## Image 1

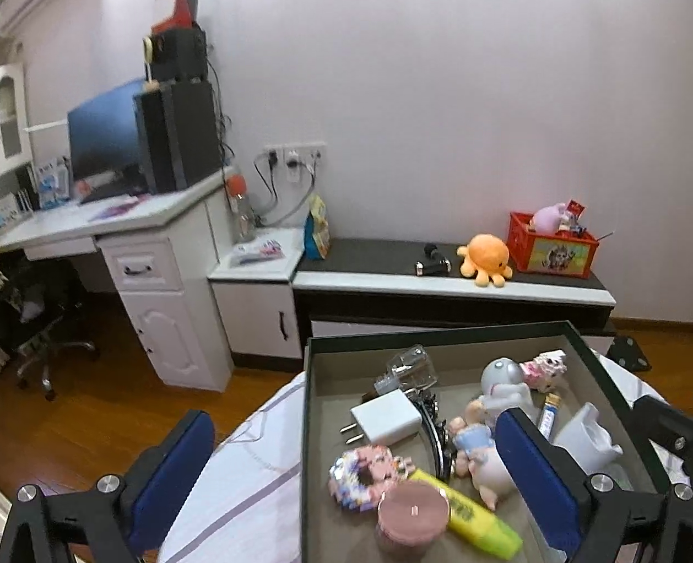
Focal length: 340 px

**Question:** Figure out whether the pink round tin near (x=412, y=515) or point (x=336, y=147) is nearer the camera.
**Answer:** The pink round tin near (x=412, y=515)

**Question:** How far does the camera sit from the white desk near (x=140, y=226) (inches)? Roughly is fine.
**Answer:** 34 inches

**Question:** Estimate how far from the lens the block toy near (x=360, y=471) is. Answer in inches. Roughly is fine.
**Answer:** 9 inches

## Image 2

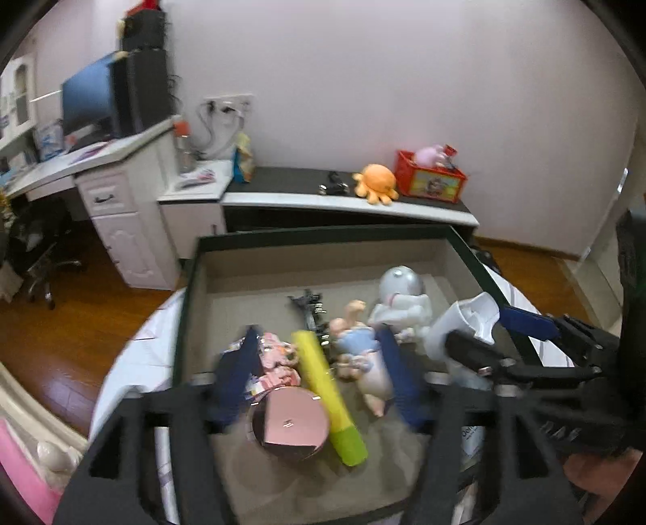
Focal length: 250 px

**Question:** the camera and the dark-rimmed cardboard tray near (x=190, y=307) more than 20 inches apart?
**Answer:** Nope

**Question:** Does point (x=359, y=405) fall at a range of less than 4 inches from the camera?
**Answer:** Nope

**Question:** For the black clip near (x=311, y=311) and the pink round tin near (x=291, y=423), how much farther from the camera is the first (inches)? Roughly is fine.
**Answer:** 4 inches

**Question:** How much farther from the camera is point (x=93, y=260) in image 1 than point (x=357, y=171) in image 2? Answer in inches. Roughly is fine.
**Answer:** 16 inches

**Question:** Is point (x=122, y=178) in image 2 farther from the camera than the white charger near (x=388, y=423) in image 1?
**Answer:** Yep

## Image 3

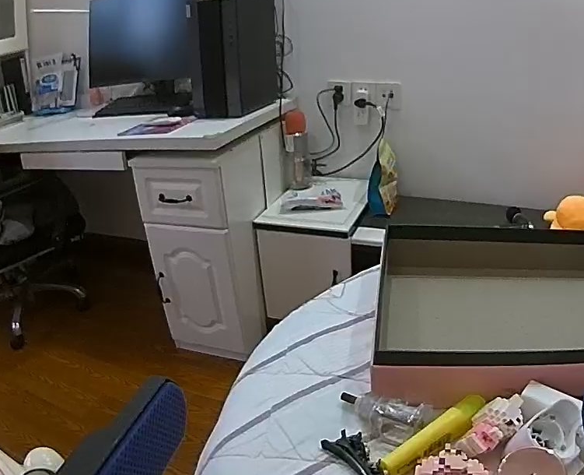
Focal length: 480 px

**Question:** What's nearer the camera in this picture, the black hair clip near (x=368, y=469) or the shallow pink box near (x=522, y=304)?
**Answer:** The black hair clip

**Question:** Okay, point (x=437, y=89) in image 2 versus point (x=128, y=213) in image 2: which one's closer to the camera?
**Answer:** Point (x=128, y=213) in image 2

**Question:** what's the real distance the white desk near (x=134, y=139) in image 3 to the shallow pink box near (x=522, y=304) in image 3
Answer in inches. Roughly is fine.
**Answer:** 45 inches

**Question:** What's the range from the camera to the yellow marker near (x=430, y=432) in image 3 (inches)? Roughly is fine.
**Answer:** 13 inches

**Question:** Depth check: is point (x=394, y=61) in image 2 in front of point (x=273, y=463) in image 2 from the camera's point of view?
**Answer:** Nope

